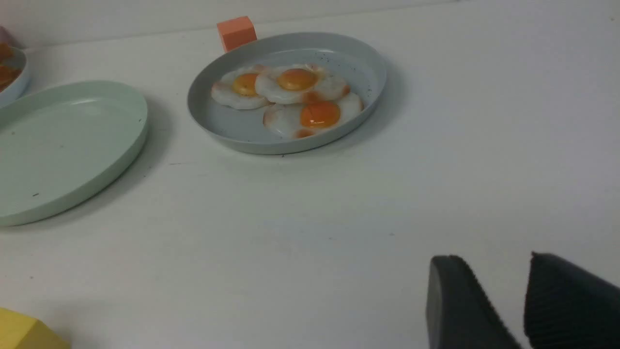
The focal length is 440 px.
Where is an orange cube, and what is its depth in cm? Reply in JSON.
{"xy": [236, 32], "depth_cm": 50.2}
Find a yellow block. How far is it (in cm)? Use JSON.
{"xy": [24, 331], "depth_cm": 24.5}
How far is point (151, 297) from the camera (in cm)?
30.2
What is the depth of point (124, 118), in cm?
45.9
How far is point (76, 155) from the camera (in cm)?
42.3
